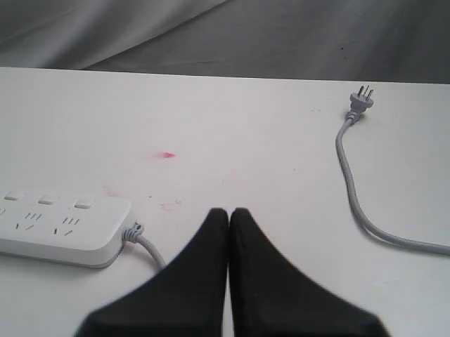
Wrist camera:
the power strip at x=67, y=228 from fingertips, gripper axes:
Left: 6 in, down: 4 in and forward: 7 in.
